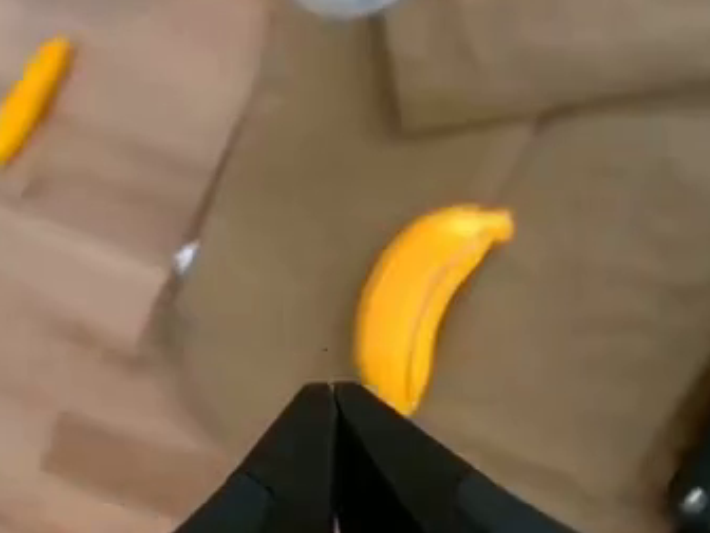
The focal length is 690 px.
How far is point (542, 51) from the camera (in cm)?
28.2
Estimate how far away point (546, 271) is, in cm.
30.5
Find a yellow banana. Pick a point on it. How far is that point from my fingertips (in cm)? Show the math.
Where the fingertips would meet: pixel (338, 411), depth ≈ 10.9 cm
Yellow banana: pixel (413, 303), depth ≈ 29.4 cm
Ahead = object depth − fingertip depth = 29.4 − 10.9 = 18.5 cm
Right of the fingertips ≈ 5.0 cm
Down from the fingertips ≈ -1.4 cm
Total distance = √(ahead² + right² + down²) = √(18.5² + 5.0² + (-1.4)²) = 19.2 cm
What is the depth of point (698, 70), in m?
0.276
